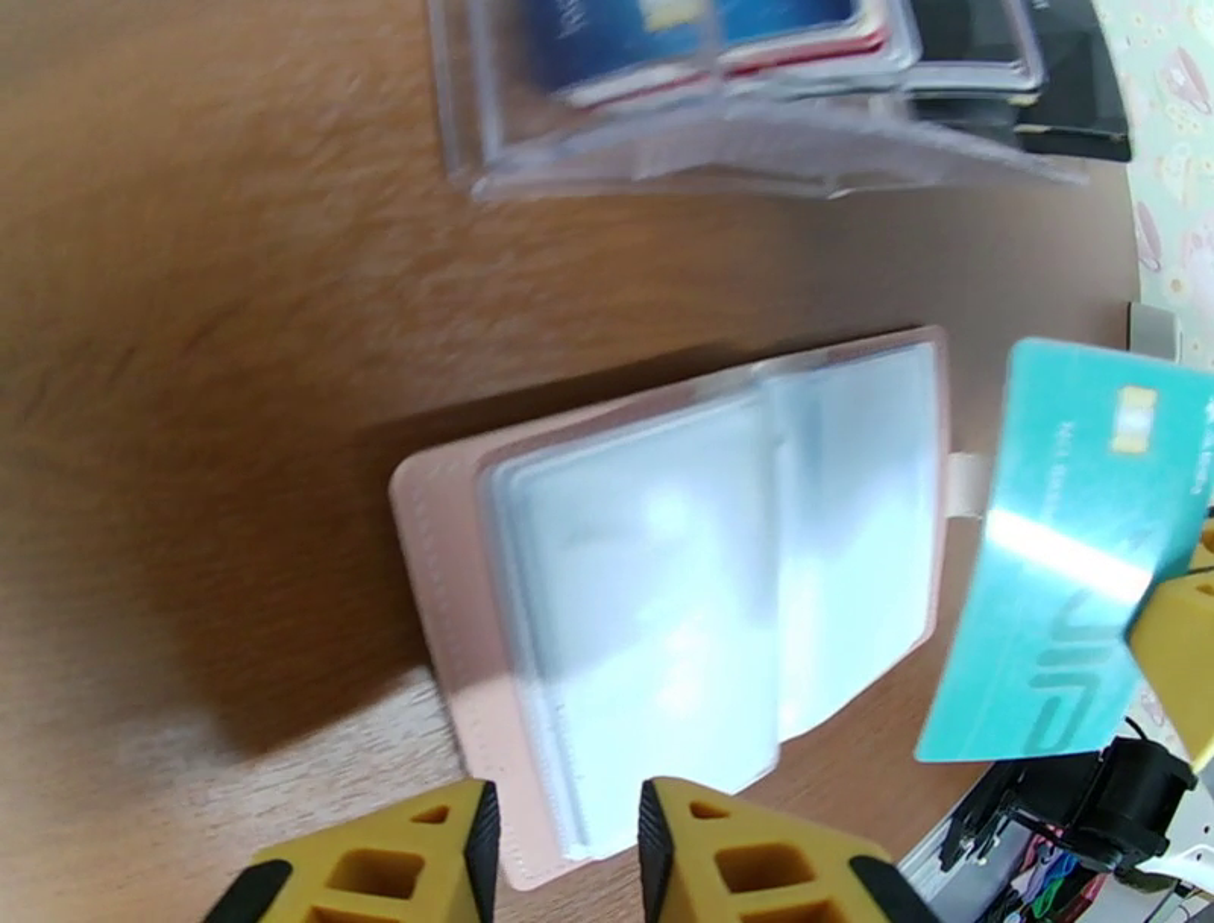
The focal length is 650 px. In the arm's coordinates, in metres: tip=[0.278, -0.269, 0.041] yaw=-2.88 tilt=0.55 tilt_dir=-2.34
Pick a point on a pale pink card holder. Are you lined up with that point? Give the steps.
Pale pink card holder: at (463, 638)
Going straight down, the gripper lands at: (524, 710)
Gap right in the picture ≈ -0.010 m
Gap up in the picture ≈ 0.016 m
Picture right, in the arm's axes = (cos(yaw), sin(yaw)) = (cos(-2.88), sin(-2.88)) = (-0.966, -0.259)
Picture up, in the arm's axes = (-sin(yaw), cos(yaw)) = (0.259, -0.966)
Move = gap right · picture right + gap up · picture up = -0.010 · (-0.966, -0.259) + 0.016 · (0.259, -0.966) = (0.014, -0.013) m
Goal = tip + move = (0.278, -0.269) + (0.014, -0.013) = (0.292, -0.282) m
Length of the move = √(0.014² + (-0.013)²) = 0.019 m
Lined up (within 0.02 m)? 0.019 < 0.02, so yes
